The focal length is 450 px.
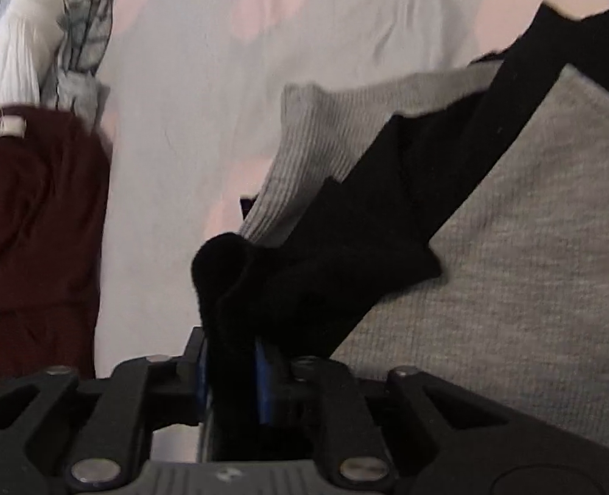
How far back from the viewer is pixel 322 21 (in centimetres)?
23.3

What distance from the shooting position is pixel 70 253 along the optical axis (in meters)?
0.294

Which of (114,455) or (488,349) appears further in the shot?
(488,349)

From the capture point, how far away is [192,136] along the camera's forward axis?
27.0cm

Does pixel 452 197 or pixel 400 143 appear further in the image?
pixel 400 143

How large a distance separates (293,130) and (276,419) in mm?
131

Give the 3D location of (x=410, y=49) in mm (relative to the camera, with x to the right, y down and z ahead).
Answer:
(54, -94, 204)

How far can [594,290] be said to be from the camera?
0.116 meters

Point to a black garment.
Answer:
(361, 234)

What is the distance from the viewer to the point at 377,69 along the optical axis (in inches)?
8.33

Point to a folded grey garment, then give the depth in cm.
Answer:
(544,258), 12.6 cm

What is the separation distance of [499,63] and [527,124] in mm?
49

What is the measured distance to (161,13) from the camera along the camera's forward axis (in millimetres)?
318

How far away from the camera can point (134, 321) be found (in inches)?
10.72

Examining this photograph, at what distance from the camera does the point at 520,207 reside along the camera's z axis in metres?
0.131

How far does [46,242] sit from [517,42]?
317 mm

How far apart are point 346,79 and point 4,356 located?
0.340 metres

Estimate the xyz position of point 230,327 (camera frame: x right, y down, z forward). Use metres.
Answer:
(-0.021, 0.024, 0.132)

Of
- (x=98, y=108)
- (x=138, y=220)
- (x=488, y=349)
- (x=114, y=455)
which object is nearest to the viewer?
(x=114, y=455)
